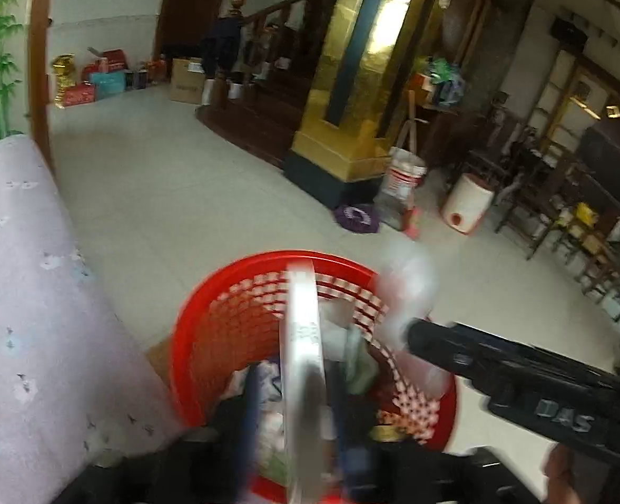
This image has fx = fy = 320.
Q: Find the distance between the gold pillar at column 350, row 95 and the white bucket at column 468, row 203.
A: 1.21m
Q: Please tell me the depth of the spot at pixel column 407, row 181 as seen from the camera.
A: 2.09m
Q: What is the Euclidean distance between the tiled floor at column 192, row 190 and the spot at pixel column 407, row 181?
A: 1.38m
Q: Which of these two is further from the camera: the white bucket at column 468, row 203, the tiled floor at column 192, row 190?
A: The white bucket
